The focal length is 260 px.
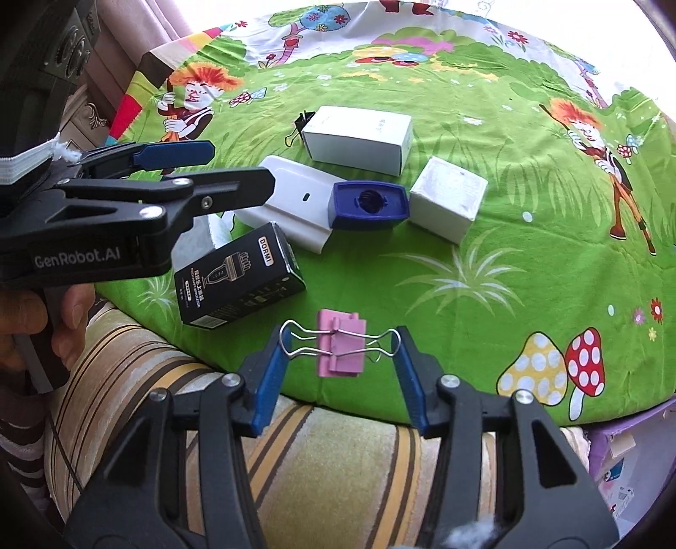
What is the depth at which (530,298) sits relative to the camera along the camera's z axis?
151 millimetres

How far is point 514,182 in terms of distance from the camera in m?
0.187

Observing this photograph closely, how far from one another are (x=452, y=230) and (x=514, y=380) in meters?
0.113

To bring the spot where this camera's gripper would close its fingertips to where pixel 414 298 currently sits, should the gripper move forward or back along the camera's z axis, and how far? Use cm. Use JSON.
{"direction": "forward", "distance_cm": 3.7}

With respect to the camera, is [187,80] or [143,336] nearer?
[143,336]

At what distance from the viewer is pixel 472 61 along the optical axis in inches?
10.99

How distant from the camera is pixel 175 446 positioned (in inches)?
1.98

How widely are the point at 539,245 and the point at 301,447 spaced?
8.46 inches

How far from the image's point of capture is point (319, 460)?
3.97 inches

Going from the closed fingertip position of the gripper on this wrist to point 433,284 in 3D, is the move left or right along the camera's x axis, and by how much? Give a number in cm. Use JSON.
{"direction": "right", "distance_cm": 6.0}

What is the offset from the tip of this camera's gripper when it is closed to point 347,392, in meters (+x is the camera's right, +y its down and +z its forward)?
(0.003, 0.046, 0.021)

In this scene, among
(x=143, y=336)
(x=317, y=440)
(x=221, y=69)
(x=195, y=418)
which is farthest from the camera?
(x=221, y=69)

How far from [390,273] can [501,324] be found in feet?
0.284

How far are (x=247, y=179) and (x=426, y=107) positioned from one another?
0.763 ft

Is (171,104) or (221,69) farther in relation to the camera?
(221,69)

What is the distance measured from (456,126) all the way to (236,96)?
31.5 cm

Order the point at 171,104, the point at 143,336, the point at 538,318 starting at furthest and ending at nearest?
the point at 171,104 > the point at 143,336 > the point at 538,318

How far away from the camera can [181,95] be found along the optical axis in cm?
28.9

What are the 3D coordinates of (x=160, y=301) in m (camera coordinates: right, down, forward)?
(-0.167, 0.036, 0.195)

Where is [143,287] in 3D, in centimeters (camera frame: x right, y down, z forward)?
(-19.7, 2.5, 20.3)

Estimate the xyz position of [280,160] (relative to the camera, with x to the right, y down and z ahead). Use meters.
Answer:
(-0.051, -0.084, 0.198)

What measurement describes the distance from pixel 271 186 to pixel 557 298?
0.682 feet

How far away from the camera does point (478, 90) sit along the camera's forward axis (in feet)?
0.813

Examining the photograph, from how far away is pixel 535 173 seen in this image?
18.6 centimetres

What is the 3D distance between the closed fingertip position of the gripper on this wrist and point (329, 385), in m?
0.050

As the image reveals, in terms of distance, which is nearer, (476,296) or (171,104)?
(476,296)

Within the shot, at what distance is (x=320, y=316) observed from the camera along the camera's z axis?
0.388ft
